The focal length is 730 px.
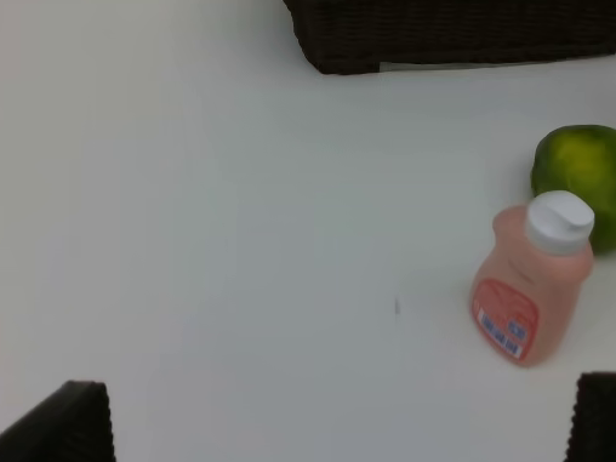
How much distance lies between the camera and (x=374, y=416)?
377 mm

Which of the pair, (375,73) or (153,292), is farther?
(375,73)

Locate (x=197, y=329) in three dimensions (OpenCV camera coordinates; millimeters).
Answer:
(-62, 55, 412)

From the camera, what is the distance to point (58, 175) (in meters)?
0.483

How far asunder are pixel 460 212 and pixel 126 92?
0.828 feet

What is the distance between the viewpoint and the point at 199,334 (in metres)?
0.410

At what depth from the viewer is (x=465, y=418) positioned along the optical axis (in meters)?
0.374

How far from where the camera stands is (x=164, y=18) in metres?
0.580

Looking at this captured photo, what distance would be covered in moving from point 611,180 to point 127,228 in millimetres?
283

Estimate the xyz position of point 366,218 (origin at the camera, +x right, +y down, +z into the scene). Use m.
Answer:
(0.036, -0.008, 0.453)

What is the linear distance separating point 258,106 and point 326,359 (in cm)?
20.3

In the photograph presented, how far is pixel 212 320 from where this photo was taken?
0.415 m

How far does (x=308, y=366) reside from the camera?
0.396m

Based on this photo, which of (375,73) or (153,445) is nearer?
(153,445)

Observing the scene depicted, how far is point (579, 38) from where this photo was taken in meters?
0.505

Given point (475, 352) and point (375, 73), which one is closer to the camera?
point (475, 352)

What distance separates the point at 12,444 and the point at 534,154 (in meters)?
0.431

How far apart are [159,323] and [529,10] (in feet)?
0.999

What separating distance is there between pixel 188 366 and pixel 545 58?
32.9cm

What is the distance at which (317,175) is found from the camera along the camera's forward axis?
1.563ft

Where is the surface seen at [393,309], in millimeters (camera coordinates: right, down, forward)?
(48, 44, 414)
